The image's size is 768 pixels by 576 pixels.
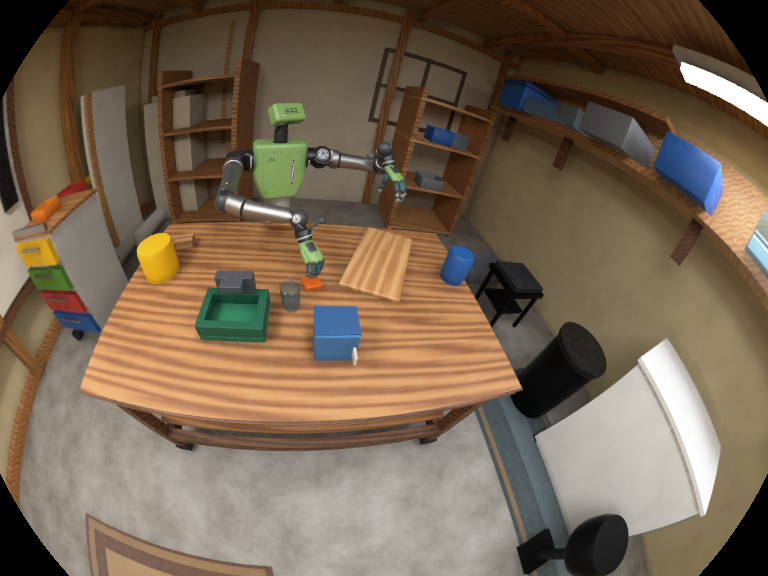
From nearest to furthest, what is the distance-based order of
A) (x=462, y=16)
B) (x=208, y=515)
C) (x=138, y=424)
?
(x=208, y=515)
(x=138, y=424)
(x=462, y=16)

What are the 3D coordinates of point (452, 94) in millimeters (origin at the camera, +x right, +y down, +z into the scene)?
(955, -2697, 2788)

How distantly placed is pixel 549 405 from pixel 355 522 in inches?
60.46

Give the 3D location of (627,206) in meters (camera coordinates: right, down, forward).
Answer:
(2.253, -0.754, 1.530)

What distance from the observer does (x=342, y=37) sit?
203.9 centimetres

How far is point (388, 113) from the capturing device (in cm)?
286.5

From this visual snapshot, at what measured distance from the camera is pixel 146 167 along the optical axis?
7.886 feet

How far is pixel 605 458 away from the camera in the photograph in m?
0.901

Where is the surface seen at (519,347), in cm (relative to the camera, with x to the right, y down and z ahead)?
(132.8, 58.3, 223.6)

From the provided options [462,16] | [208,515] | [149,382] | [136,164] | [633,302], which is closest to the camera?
[149,382]

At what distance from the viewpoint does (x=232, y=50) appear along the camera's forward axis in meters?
1.786

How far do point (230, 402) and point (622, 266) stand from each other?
9.505 ft

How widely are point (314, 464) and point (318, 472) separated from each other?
0.054m

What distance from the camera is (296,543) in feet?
2.684

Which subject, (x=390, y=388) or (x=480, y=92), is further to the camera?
(x=480, y=92)

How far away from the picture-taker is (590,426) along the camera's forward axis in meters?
1.086

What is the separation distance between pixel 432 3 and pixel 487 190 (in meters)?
2.876

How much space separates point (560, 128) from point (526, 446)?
2705mm

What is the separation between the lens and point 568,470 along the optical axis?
1.137 metres

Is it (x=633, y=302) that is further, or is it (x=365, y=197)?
(x=365, y=197)

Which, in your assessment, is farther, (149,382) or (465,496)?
(465,496)

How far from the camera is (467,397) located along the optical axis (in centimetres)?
78.2

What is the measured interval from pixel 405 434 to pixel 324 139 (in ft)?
11.224
